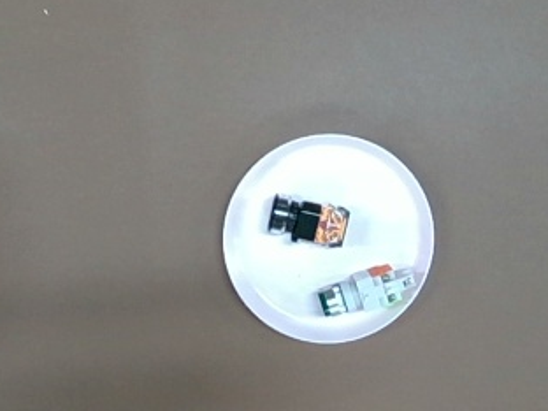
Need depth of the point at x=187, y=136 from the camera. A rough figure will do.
61 cm
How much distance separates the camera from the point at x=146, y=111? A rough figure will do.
61 cm
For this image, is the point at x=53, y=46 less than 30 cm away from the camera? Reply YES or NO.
NO
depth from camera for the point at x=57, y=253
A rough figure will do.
62 cm
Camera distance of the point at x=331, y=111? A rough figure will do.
61 cm
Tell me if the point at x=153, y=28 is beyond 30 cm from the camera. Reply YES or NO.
YES
